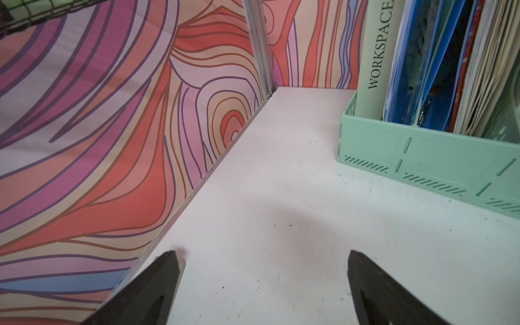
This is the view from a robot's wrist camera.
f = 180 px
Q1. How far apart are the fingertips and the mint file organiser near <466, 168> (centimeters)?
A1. roughly 24.7 cm

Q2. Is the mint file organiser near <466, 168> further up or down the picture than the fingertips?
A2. up

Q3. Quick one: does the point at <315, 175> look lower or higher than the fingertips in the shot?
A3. higher

